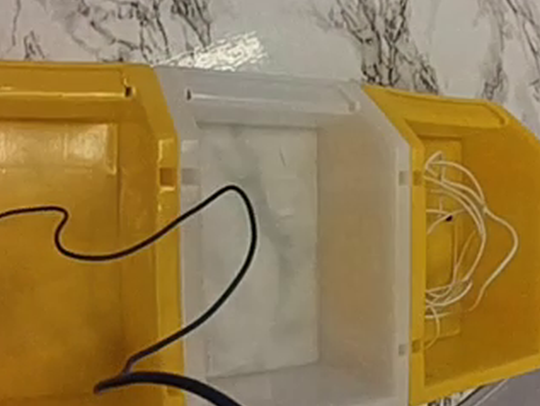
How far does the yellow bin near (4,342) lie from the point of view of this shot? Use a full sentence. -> From where the picture was taken, the yellow bin near (4,342) is about 10.9 inches away.
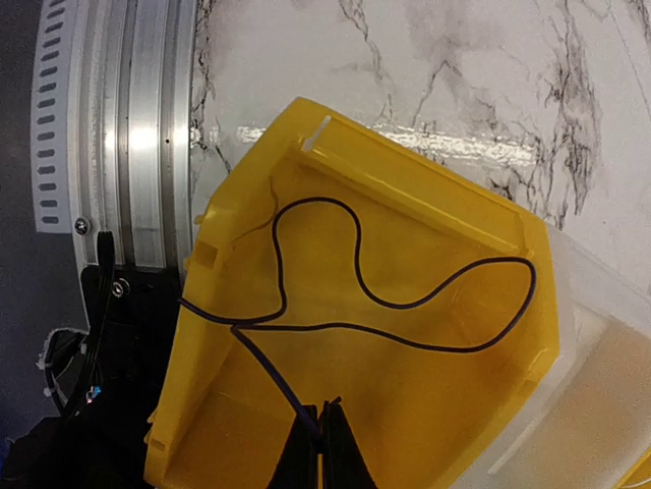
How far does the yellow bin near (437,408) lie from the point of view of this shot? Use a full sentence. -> From where the picture was taken, the yellow bin near (437,408) is about 5.5 inches away.
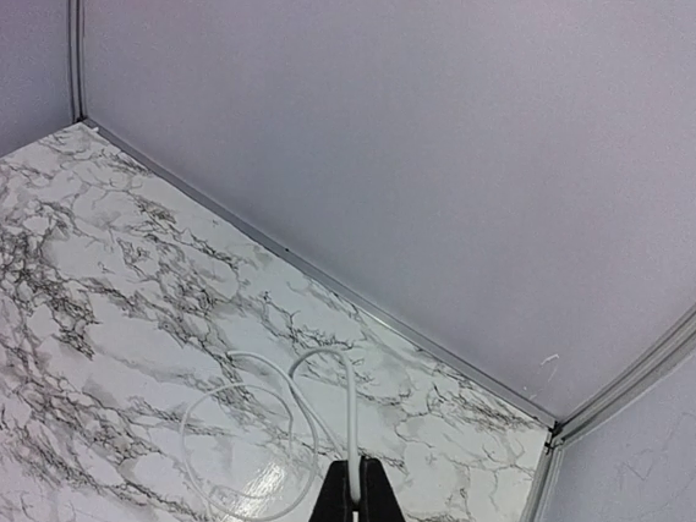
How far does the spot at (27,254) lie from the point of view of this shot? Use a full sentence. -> From where the picture was taken, the spot at (27,254) is about 20.5 inches away.
